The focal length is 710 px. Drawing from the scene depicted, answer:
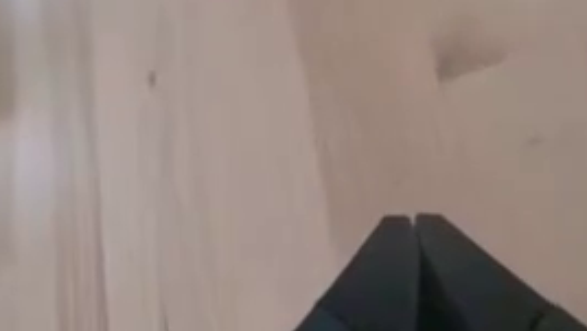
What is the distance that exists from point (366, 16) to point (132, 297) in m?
0.13

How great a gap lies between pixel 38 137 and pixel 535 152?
207 mm

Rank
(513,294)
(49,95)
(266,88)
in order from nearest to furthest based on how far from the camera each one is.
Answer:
(513,294)
(266,88)
(49,95)

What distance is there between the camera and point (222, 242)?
247mm

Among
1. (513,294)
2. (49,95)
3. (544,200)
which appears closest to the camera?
(513,294)

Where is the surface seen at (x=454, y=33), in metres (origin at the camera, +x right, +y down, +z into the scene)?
(0.052, -0.042, 0.226)

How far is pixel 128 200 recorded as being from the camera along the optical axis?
0.895 feet

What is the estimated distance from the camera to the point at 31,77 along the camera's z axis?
1.054 feet

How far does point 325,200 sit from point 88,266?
0.10 metres

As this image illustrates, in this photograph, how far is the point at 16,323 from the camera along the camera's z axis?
0.28 m

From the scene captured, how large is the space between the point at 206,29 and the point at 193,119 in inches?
1.45

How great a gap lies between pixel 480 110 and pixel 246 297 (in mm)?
97

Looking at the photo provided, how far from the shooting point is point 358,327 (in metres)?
0.07

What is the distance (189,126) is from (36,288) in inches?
3.48

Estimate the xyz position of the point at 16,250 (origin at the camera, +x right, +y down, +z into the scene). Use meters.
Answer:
(-0.111, 0.034, 0.295)

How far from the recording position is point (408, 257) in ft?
0.29

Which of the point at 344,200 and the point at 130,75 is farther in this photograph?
the point at 130,75

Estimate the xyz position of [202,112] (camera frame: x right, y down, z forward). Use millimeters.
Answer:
(-33, -20, 267)

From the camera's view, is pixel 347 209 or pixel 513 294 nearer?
pixel 513 294

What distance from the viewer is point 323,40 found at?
0.25 metres

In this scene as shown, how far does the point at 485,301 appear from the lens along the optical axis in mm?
76

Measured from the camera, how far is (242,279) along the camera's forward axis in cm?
23.9

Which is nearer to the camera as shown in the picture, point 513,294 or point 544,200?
point 513,294
